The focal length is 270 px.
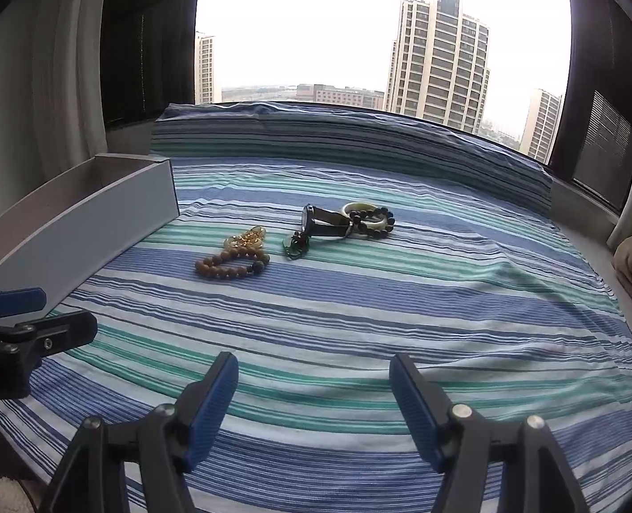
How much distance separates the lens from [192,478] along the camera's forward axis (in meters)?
0.128

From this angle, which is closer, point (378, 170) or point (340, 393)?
point (340, 393)

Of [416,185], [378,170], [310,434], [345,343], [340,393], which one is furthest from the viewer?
[378,170]

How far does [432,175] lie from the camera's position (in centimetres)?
64.4

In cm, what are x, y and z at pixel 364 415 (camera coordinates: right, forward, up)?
(3.9, 18.3, -12.2)

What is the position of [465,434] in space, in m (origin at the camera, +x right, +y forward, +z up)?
(0.044, 0.057, -0.050)

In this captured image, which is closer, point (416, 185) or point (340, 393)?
point (340, 393)

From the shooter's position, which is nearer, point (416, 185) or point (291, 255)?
point (291, 255)

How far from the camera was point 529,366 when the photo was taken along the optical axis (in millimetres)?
214

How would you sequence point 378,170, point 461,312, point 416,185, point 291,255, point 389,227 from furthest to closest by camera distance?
1. point 378,170
2. point 416,185
3. point 389,227
4. point 291,255
5. point 461,312

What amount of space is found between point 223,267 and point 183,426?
0.822 feet

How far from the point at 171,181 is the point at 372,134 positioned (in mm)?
481

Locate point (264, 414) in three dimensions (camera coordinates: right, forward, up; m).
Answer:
(-0.039, 0.178, -0.119)

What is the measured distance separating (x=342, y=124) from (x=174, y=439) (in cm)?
69.2

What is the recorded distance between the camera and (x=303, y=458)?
0.153 m

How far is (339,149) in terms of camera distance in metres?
0.650

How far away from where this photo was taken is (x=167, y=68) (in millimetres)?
666

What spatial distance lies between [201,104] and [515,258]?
0.899 meters

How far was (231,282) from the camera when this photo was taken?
29.5 centimetres

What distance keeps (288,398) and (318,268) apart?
0.166 m

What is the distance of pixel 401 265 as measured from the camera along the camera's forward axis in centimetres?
34.1

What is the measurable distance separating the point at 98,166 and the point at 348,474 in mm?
701

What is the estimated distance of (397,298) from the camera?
0.291 m
